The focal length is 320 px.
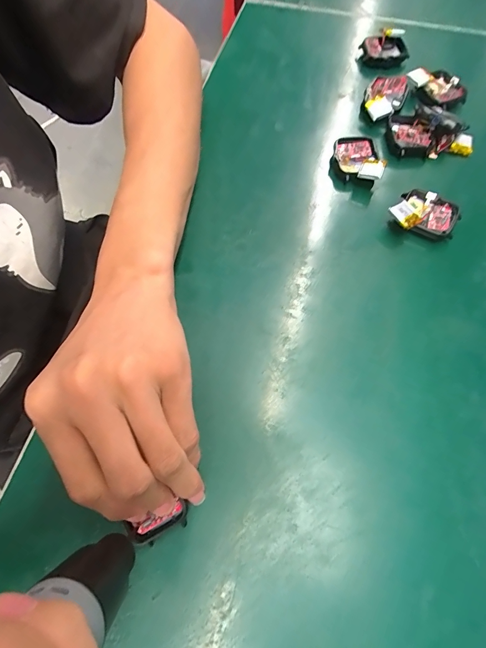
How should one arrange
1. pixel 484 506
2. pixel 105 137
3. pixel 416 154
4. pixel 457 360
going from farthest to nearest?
pixel 105 137 → pixel 416 154 → pixel 457 360 → pixel 484 506

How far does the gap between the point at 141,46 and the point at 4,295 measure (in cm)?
22.7

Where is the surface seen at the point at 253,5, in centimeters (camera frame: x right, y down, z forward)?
(1.3, -39.4, 40.0)

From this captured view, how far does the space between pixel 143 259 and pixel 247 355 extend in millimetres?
97

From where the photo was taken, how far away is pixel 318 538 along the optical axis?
0.190m

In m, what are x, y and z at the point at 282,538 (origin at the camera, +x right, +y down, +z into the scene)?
(0.023, 0.125, 0.189)

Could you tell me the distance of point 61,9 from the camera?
0.220 metres

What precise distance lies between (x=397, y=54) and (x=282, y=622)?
1.624 feet

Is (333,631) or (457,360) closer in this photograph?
(333,631)

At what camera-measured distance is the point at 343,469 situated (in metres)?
0.206

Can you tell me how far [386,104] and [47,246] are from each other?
328mm

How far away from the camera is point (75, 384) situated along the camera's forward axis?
13.9 centimetres

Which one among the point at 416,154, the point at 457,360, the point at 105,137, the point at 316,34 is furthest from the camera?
the point at 105,137

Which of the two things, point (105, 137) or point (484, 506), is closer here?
point (484, 506)

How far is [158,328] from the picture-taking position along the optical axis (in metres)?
0.178

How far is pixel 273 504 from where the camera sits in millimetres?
198

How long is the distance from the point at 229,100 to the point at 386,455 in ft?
1.151

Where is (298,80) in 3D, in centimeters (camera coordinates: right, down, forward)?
(5.7, -25.0, 33.3)

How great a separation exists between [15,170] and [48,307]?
4.34 inches

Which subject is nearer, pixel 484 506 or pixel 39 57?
pixel 484 506

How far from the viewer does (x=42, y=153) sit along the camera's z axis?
25.5cm

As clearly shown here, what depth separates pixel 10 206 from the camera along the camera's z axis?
239 mm

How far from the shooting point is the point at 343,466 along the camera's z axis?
8.14 inches
